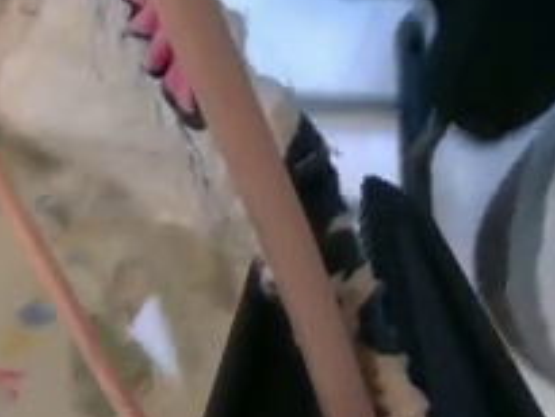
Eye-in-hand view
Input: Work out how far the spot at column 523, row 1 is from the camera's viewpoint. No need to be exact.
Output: about 57 centimetres
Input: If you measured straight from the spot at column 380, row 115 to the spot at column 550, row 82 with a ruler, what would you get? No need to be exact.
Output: about 58 centimetres
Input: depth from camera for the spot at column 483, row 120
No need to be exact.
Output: about 71 centimetres
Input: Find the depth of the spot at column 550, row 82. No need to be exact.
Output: about 61 centimetres
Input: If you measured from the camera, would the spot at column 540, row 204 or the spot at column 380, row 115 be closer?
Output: the spot at column 540, row 204
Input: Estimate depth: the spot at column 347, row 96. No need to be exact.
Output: about 119 centimetres
